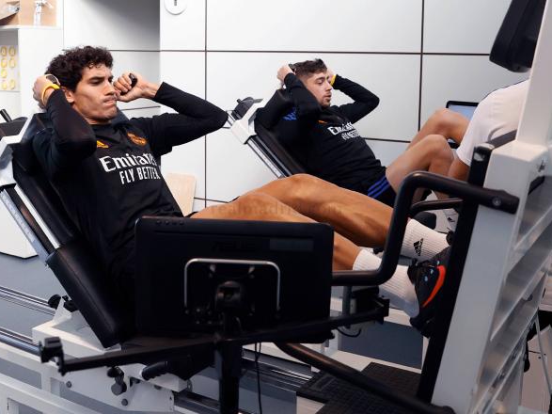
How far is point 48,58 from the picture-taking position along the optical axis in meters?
4.88

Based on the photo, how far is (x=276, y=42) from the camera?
4.37m

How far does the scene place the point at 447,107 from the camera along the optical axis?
3.64 metres

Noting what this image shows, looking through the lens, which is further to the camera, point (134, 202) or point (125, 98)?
point (125, 98)

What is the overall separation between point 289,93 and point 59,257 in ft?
5.68

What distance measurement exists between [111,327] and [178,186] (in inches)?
110

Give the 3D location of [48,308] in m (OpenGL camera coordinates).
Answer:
(-0.92, -0.41, -2.74)

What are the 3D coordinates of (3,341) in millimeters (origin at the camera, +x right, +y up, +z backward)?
(-1011, -497, -2507)

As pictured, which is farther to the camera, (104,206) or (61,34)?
(61,34)

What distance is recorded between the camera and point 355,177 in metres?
3.45

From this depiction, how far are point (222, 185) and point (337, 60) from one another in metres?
1.21

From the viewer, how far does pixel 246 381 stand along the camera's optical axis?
3.11 metres

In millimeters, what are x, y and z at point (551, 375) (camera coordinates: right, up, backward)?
(917, -562, -2262)

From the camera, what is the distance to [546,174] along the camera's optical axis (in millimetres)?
1291

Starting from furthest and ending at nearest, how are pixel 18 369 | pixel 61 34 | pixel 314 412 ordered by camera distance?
pixel 61 34 → pixel 18 369 → pixel 314 412

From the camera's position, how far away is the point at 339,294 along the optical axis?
3.20 m

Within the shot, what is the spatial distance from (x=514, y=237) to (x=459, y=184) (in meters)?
0.14

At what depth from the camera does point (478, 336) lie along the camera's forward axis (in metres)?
1.27

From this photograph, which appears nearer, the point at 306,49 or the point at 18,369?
the point at 18,369

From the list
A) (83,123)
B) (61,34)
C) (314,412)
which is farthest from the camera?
(61,34)

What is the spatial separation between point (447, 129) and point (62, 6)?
3.04m

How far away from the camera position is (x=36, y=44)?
15.7ft

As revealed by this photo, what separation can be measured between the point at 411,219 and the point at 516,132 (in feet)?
2.82
